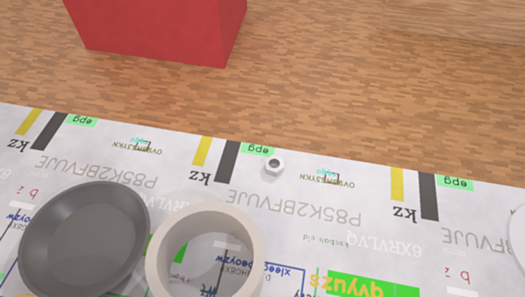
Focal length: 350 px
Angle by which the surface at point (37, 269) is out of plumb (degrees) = 45
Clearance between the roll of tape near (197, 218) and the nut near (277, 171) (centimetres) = 7
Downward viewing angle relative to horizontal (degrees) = 55
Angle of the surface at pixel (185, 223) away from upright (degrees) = 0
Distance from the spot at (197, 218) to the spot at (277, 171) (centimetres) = 10
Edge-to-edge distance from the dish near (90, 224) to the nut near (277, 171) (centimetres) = 12
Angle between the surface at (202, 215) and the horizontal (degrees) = 90
